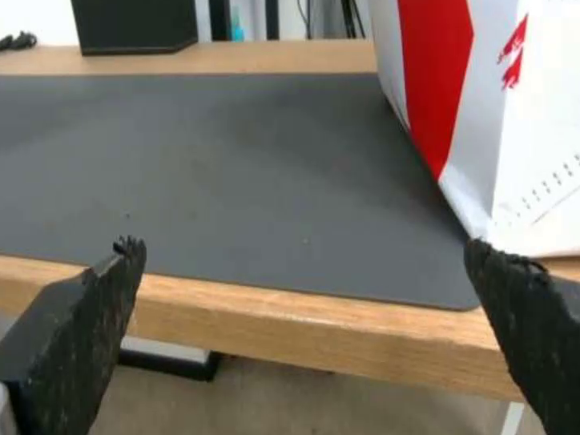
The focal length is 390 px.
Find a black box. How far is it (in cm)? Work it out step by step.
Pixel: (134, 16)
Edge pixels: (75, 22), (194, 13)
Size in pixels = sqrt((194 - 75)**2 + (22 - 13)**2) = 119 px
Physical size ~ 22.9 cm
Depth = focal length * physical size / size in pixels = 390 * 22.9 / 119 = 75.1 cm
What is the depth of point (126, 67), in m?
0.670
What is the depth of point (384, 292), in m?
0.221
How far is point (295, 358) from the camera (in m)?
0.231
